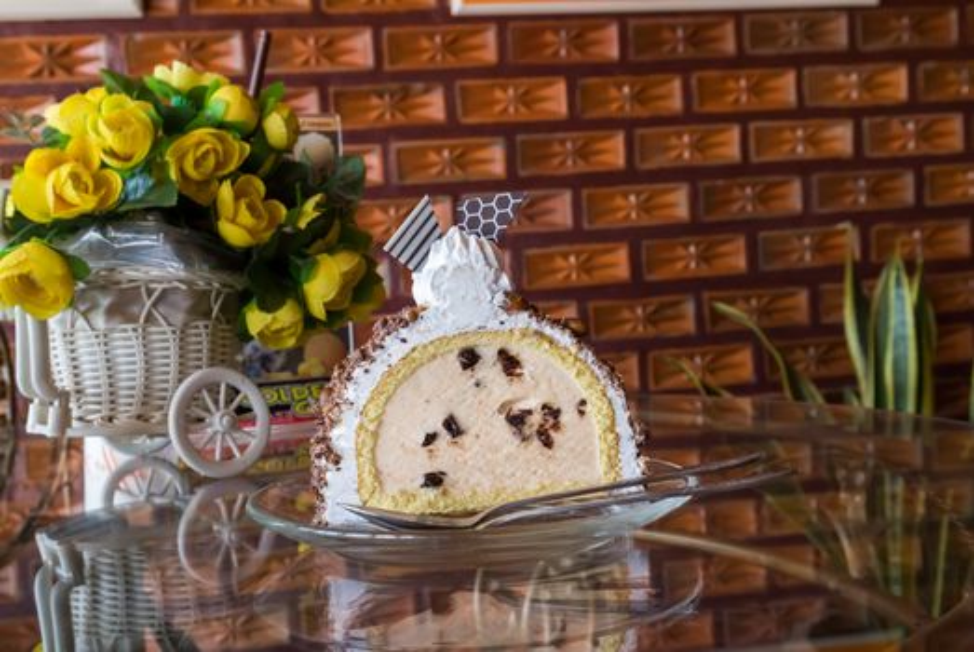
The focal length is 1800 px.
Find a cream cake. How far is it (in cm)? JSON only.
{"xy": [468, 399], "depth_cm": 67.2}
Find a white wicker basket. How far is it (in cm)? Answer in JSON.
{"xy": [140, 343], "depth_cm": 80.5}
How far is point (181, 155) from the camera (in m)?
0.785
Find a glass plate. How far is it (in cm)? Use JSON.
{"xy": [453, 546], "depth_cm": 58.2}
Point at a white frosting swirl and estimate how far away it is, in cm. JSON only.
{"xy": [462, 278], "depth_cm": 66.1}
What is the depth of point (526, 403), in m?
0.675
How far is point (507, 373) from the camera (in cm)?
67.3
